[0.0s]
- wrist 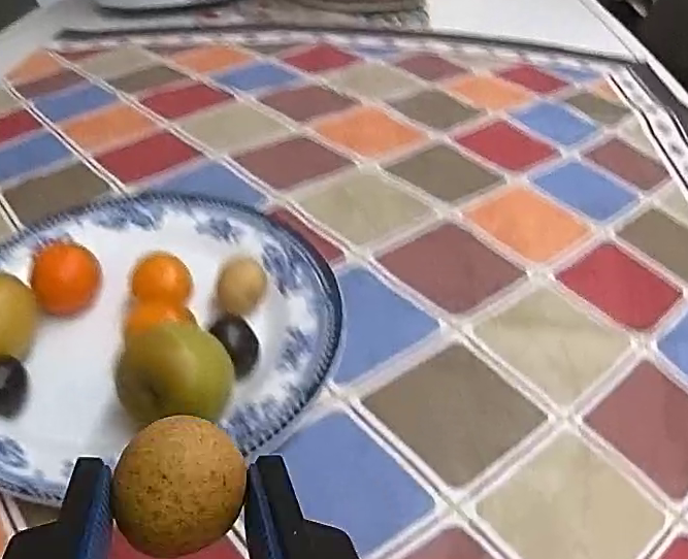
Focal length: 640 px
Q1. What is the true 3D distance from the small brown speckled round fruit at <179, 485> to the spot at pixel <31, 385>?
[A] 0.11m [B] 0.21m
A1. [B] 0.21m

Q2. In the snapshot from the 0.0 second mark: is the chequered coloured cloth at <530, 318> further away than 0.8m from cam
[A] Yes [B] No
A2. [B] No

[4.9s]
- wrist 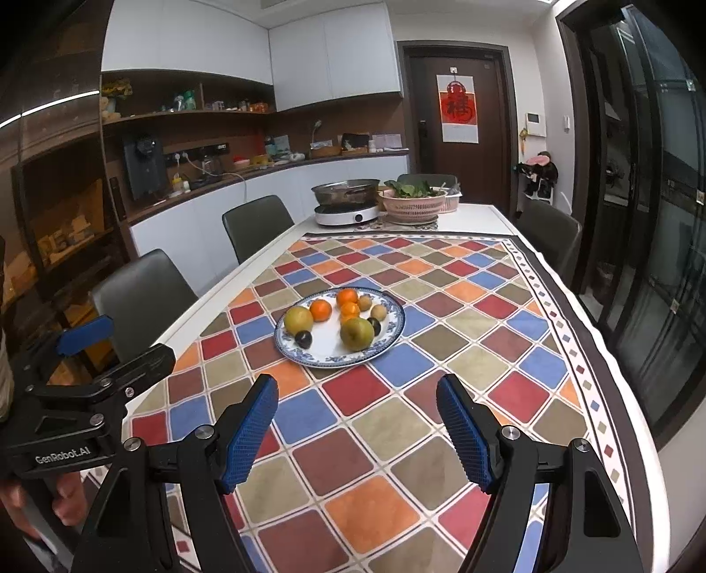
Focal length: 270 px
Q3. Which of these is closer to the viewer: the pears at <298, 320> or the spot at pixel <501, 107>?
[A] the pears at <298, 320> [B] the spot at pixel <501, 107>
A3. [A] the pears at <298, 320>

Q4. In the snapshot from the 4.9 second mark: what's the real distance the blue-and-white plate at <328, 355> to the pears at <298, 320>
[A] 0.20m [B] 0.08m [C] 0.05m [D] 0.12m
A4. [B] 0.08m

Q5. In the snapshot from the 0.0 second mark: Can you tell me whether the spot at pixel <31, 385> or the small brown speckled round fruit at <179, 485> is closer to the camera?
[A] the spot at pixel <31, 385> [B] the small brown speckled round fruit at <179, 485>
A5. [B] the small brown speckled round fruit at <179, 485>

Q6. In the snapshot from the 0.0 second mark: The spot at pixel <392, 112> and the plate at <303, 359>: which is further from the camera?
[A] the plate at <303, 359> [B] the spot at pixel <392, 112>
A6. [B] the spot at pixel <392, 112>

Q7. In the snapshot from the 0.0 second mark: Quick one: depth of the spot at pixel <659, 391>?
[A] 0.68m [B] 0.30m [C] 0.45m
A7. [B] 0.30m

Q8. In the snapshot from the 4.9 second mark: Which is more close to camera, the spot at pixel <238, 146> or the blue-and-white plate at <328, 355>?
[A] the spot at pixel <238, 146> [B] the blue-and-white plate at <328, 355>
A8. [B] the blue-and-white plate at <328, 355>

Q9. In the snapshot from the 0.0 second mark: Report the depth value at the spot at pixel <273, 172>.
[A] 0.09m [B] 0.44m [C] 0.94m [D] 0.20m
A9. [B] 0.44m

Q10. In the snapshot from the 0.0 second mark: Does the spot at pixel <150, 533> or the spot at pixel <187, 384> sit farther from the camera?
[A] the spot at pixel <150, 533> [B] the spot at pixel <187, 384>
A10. [B] the spot at pixel <187, 384>

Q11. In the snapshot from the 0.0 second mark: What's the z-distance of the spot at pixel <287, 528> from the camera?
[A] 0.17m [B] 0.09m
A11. [B] 0.09m

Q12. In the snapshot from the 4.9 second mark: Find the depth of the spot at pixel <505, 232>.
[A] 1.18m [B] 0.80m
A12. [B] 0.80m

